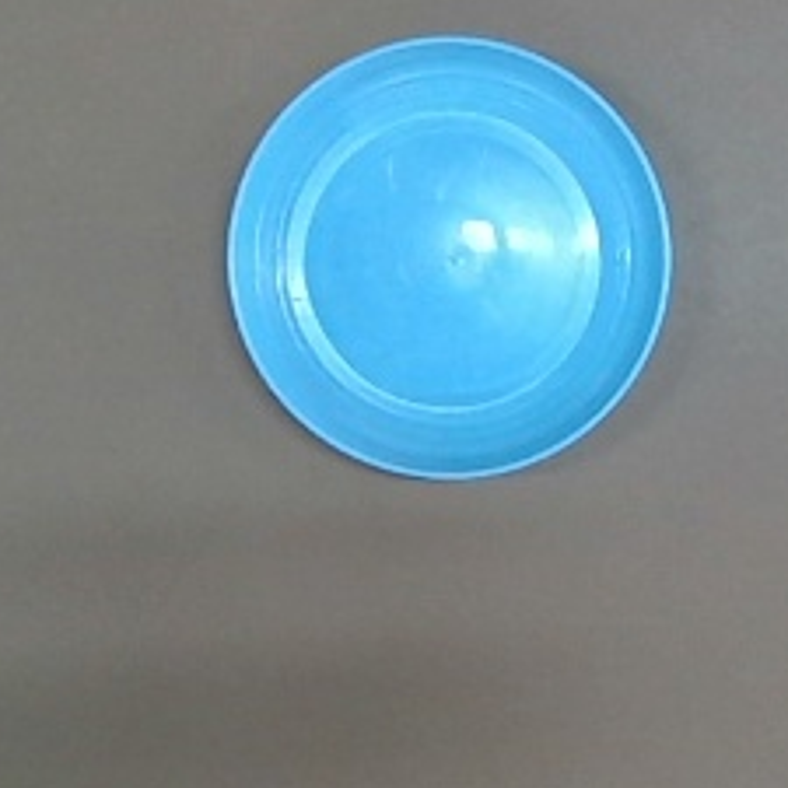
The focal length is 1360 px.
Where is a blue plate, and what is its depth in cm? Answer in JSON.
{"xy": [446, 246], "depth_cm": 62.5}
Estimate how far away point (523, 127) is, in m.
0.624
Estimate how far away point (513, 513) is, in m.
0.633
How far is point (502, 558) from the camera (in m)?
0.633
